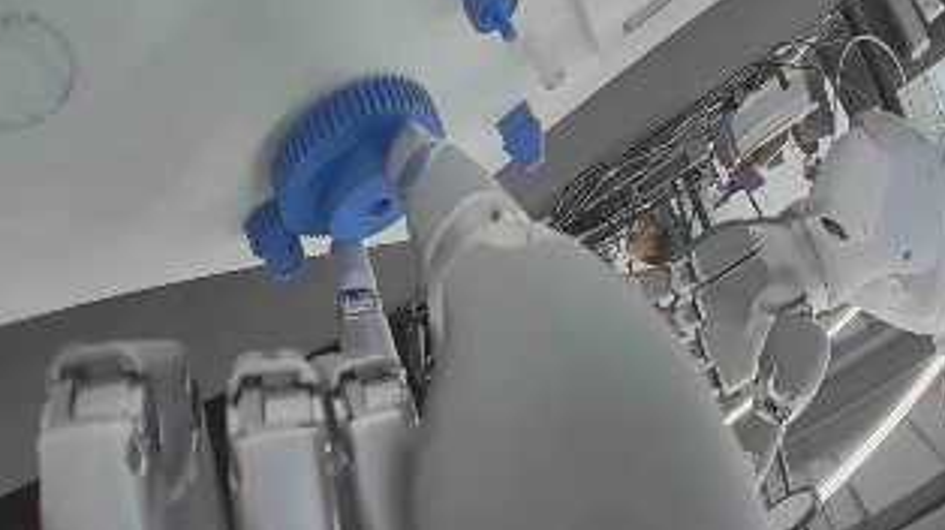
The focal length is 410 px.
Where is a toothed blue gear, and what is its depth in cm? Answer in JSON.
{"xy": [329, 173], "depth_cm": 11.9}
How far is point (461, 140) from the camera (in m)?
0.189
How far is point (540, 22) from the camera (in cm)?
13.3
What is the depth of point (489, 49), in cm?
13.2
